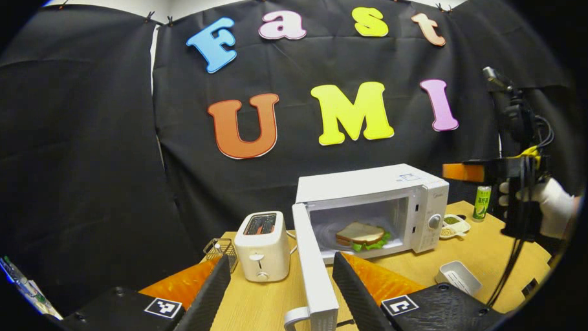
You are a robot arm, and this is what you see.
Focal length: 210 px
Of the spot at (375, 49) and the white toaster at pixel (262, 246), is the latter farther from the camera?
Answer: No
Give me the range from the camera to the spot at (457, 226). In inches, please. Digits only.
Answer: 21.1
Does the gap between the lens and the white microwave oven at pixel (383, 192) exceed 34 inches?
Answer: No
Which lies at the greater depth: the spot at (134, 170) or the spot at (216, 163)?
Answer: spot at (216, 163)
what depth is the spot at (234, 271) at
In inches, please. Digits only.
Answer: 20.7
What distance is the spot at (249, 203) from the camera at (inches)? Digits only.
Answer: 33.5
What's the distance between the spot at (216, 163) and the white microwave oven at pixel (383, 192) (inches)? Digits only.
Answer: 25.8
